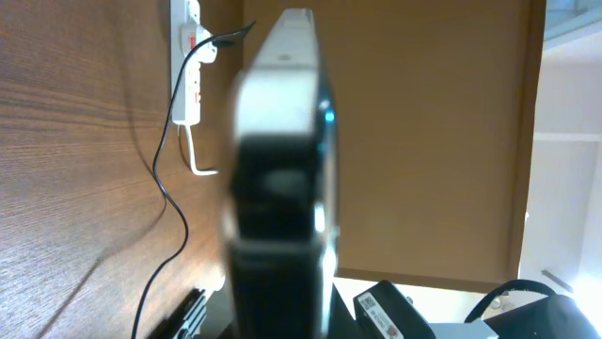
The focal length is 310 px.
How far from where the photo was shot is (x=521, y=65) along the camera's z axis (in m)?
0.80

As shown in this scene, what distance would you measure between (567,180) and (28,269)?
2.80m

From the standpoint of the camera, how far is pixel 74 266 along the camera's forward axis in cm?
30.8

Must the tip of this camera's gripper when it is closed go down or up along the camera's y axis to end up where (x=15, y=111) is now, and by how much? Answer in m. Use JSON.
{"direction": "up", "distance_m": 0.081}

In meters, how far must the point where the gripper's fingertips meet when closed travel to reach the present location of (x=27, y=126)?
0.29

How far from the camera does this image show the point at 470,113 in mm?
817

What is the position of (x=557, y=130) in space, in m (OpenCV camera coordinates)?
(1.690, -0.262, 1.999)

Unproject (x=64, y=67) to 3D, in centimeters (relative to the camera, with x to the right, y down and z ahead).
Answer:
(-22.6, -9.8, 28.7)

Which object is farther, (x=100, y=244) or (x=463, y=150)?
(x=463, y=150)

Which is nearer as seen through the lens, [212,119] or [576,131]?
[212,119]

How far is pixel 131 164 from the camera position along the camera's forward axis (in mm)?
392

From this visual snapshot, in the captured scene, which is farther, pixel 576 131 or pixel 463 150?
pixel 576 131

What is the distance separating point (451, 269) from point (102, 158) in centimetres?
88.5

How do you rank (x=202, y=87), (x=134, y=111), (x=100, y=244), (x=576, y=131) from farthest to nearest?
(x=576, y=131)
(x=202, y=87)
(x=134, y=111)
(x=100, y=244)

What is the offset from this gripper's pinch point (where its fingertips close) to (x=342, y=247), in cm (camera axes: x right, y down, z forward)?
(12.1, 19.2, 80.2)

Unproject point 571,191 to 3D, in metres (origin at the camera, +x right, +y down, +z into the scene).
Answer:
(1.889, 0.151, 2.118)

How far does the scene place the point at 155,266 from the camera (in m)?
0.46

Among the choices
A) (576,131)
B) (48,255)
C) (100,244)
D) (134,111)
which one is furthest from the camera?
(576,131)

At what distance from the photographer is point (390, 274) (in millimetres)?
878

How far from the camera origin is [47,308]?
0.28 metres

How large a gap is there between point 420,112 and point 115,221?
0.75 m

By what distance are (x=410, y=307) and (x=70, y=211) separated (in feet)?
1.05

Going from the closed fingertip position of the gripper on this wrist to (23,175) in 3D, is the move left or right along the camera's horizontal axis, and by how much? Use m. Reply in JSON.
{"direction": "left", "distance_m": 0.231}

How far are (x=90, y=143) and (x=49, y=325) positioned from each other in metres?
0.18

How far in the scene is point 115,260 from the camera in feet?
1.21

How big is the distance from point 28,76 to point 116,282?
247 mm

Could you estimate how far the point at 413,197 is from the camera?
2.806 ft
